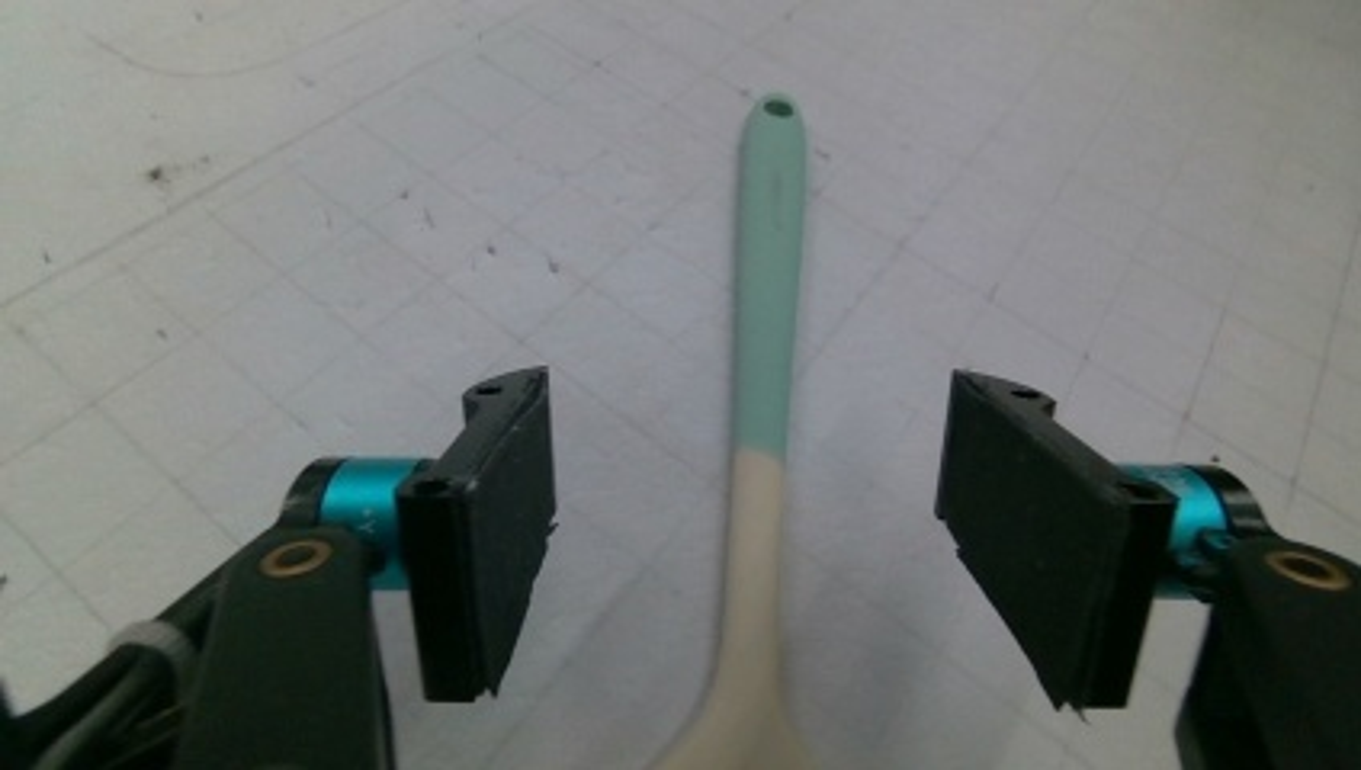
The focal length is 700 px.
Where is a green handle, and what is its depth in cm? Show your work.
Pixel: (771, 194)
Edge pixels: (740, 277), (797, 279)
Size in pixels = sqrt((797 - 740)^2 + (279 - 277)^2) = 57 px
True size: about 1.3 cm
Depth = focal length * true size / size in pixels = 700 * 1.3 / 57 = 16.0 cm
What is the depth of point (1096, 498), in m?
0.067
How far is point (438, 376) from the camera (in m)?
0.133
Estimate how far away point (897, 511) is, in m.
0.130
